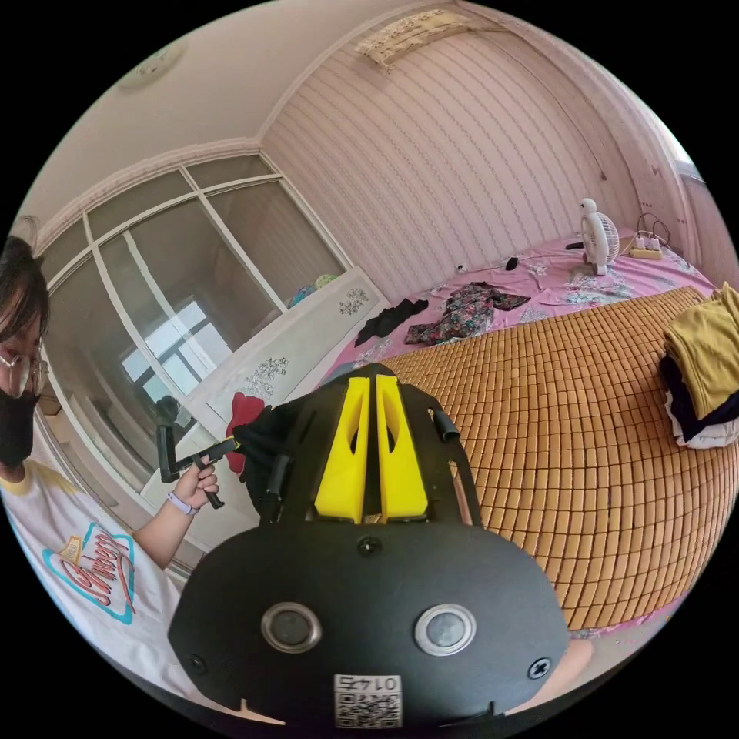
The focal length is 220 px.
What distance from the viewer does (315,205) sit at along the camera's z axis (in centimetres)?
171.5

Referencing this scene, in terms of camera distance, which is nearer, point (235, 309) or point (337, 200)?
point (235, 309)

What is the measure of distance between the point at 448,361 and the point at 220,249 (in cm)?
170.8

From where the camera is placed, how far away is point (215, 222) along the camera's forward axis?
1.107 m

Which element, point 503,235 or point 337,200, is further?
point 337,200

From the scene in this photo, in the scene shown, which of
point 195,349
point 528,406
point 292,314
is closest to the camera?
point 528,406

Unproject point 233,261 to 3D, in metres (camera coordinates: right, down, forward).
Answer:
(-1.023, -0.850, 1.279)

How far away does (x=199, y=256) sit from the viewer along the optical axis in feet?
3.591

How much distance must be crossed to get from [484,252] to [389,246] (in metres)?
0.837

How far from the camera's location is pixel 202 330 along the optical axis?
1.112 meters

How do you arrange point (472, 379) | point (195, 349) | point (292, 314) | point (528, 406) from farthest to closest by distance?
1. point (292, 314)
2. point (195, 349)
3. point (472, 379)
4. point (528, 406)

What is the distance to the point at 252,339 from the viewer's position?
1.277 m

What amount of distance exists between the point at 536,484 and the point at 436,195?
6.160ft

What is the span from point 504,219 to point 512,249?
24.1 cm

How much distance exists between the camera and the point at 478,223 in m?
1.290

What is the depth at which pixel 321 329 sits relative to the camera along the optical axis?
1602 mm

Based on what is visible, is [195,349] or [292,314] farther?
[292,314]

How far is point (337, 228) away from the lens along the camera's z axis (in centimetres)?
181.3

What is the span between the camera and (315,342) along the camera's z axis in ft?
5.082

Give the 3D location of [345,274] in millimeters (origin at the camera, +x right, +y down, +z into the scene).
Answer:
(-246, -945, 1872)

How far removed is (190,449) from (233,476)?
1.093 feet

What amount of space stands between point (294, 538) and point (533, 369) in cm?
66.1

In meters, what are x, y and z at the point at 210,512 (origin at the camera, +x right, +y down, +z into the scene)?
(-1.040, 0.876, 1.000)
